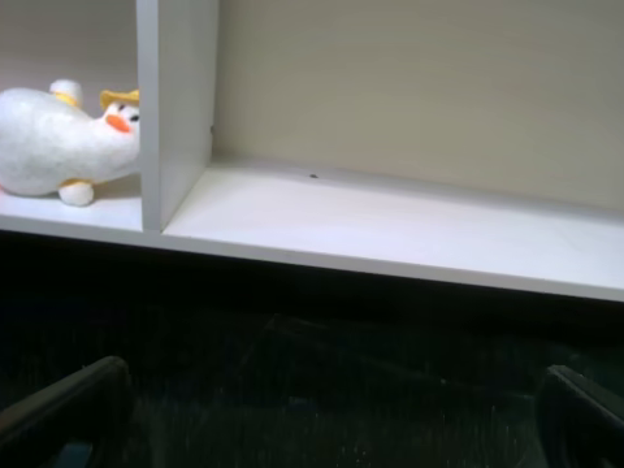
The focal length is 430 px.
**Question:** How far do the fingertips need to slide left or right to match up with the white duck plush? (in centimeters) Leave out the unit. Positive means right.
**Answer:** -20

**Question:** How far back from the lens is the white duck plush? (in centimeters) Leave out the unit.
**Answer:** 29

